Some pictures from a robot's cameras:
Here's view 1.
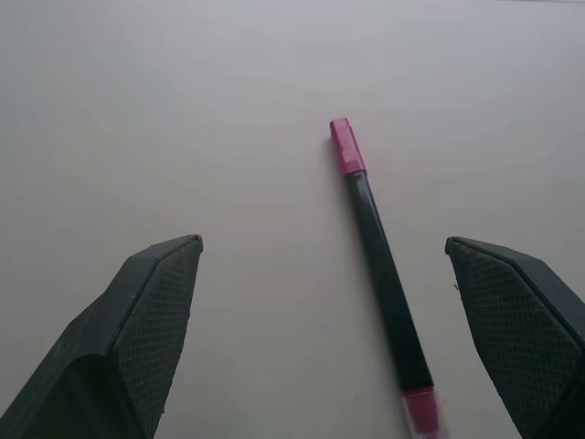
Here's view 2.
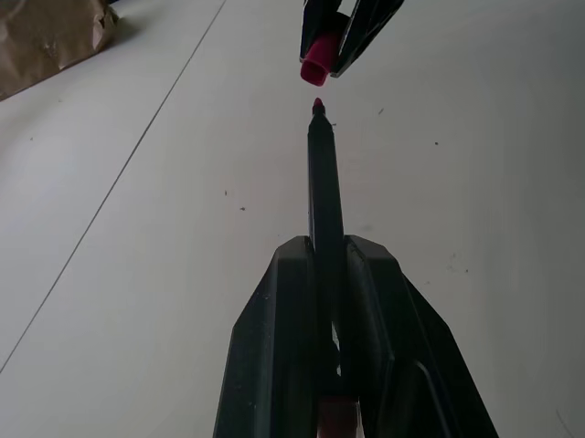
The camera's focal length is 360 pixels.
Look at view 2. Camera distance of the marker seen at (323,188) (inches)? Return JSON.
{"answer_in": 4.0}

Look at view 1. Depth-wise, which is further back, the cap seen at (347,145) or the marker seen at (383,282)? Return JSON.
{"answer": "cap"}

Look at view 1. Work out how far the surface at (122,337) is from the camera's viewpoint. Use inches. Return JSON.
{"answer_in": 2.3}

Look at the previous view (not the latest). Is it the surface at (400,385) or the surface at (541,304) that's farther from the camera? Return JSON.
{"answer": "surface at (400,385)"}

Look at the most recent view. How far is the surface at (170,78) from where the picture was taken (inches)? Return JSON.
{"answer_in": 12.8}

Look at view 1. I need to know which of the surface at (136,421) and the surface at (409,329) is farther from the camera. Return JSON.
{"answer": "surface at (409,329)"}

